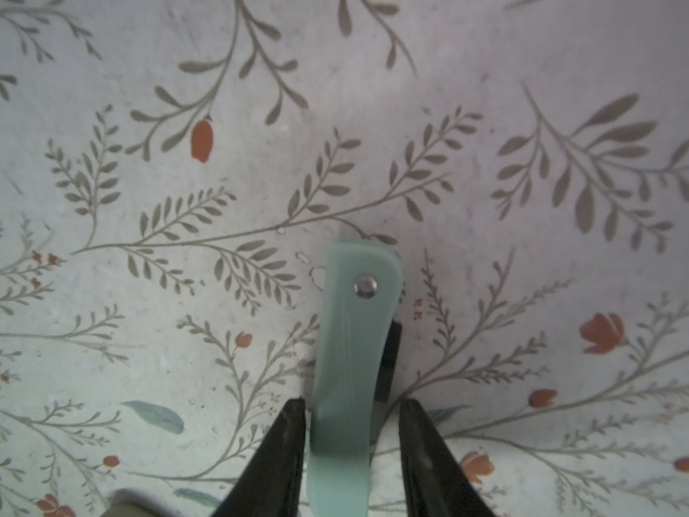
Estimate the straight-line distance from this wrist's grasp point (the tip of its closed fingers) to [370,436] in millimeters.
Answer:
13

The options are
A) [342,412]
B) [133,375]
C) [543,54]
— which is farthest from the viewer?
[133,375]

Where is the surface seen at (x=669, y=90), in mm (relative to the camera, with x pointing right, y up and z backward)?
(78, 38, -67)

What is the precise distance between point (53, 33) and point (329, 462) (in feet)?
0.50

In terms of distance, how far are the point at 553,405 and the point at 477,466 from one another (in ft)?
0.11

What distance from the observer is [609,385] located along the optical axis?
0.09 metres

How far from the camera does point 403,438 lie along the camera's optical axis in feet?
0.30

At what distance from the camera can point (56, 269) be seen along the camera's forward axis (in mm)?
108

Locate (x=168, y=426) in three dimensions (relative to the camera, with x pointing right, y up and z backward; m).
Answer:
(-0.070, -0.062, -0.118)

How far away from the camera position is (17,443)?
0.441 feet

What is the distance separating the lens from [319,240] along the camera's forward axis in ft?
0.29

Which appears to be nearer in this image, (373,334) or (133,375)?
(373,334)

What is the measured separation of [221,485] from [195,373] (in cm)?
4.9

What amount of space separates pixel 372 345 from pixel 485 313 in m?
0.04

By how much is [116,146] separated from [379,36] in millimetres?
86

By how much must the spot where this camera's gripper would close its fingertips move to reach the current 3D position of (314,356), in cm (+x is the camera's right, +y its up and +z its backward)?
(-1.3, 1.8, -0.3)

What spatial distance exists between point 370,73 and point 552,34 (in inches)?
1.75

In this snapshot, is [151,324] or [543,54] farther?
[151,324]

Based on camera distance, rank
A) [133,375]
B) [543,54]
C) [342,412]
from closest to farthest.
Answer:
[543,54]
[342,412]
[133,375]

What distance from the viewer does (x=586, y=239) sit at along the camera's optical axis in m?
0.08

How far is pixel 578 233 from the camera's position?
0.08 m

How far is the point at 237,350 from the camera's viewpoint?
0.10 meters

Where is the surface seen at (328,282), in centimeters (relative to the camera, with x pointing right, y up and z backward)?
(-0.5, -0.7, -8.7)

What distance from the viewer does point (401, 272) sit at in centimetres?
8.4

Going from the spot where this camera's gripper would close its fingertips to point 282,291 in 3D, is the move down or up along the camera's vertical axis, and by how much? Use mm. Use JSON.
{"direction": "up", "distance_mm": 39}

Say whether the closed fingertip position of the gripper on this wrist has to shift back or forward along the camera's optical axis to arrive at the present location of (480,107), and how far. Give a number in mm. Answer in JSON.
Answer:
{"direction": "back", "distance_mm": 22}

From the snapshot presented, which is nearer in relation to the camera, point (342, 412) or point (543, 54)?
point (543, 54)
